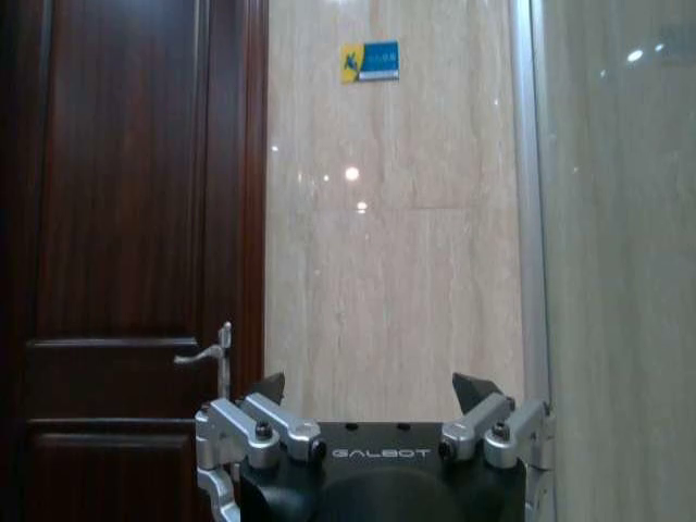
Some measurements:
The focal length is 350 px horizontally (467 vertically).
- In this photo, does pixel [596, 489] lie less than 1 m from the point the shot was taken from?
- yes
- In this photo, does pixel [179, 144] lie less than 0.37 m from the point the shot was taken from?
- no
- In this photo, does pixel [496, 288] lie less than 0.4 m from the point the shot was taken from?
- no
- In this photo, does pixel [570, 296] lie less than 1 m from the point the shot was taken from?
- yes
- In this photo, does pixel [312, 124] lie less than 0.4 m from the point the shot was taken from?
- no
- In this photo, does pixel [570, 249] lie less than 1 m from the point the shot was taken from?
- yes
